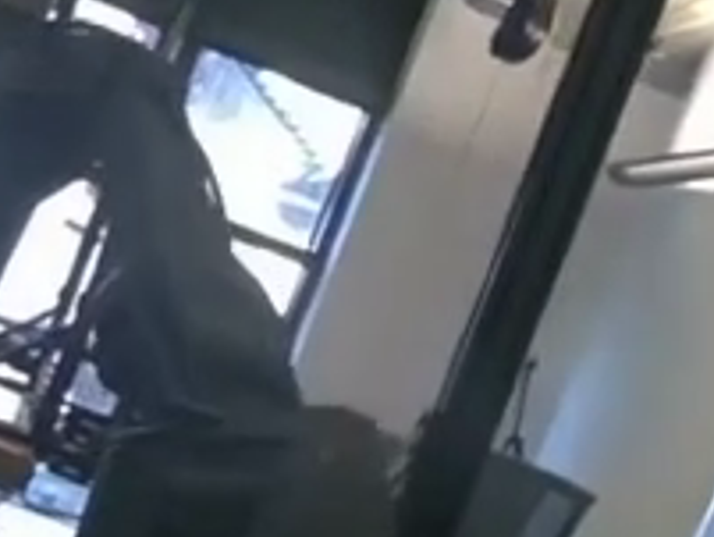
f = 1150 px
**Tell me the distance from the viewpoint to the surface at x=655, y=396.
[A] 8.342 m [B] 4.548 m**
B

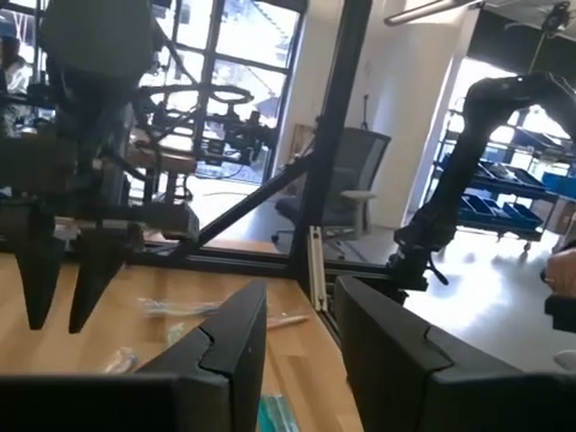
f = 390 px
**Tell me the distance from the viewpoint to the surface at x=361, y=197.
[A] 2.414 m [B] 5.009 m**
A

